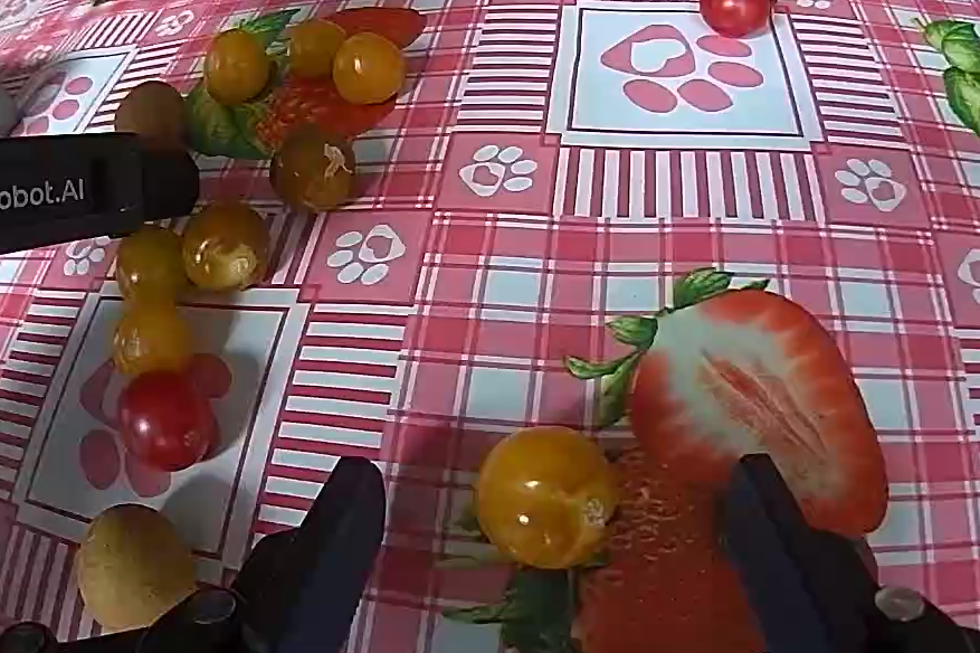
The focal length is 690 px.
Which way would a fan aimed from the yellow tomato near (548, 498) at the longan push the air, right or left as seen by the camera?
(A) left
(B) right
Answer: (A)
If the longan were slid sideways to the nearer side edge of the photo, which edge would it reach, right or left?
(A) right
(B) left
Answer: (B)
